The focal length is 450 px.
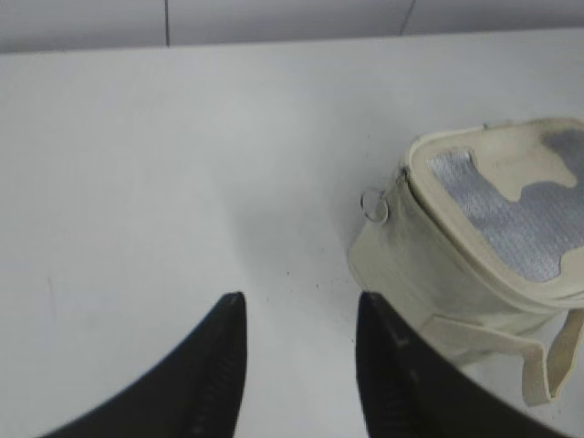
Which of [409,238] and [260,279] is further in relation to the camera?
[260,279]

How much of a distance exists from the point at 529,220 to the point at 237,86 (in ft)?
1.23

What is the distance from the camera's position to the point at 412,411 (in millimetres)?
70

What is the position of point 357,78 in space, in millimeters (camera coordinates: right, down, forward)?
(88, -169, 608)

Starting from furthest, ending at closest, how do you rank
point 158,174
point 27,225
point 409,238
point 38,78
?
point 38,78, point 158,174, point 27,225, point 409,238

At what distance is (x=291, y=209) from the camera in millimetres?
452

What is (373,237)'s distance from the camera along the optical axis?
1.160ft

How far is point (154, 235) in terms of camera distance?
40.8 centimetres

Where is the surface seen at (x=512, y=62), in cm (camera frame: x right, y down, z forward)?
(33.5, -21.5, 68.9)

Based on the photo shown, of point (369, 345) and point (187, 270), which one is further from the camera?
point (187, 270)

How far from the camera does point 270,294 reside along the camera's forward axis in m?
0.39

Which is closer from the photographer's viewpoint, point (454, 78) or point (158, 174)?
point (158, 174)

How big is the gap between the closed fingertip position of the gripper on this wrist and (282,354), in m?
0.26

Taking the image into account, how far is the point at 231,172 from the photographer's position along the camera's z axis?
0.47 metres

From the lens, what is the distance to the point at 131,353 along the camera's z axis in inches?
13.47

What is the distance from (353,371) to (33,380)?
9.30 inches

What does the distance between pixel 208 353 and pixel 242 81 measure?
51.5cm

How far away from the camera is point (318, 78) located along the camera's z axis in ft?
1.96

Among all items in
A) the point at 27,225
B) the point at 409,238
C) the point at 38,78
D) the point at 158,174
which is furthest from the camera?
the point at 38,78

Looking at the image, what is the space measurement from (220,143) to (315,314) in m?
0.22

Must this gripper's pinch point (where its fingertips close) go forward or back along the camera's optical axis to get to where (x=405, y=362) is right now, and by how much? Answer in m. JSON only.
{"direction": "back", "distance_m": 0.037}

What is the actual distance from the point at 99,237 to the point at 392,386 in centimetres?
36.6

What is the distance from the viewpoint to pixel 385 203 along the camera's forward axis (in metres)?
0.33

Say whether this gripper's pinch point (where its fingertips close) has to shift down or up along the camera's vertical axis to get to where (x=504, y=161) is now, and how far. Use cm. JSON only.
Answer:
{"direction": "up", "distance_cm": 6.7}

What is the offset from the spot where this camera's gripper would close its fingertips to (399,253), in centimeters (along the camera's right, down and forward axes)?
(7.4, 0.0, 20.3)

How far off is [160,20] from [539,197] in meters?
0.50

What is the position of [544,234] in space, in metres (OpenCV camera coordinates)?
(0.167, 0.021, 0.301)
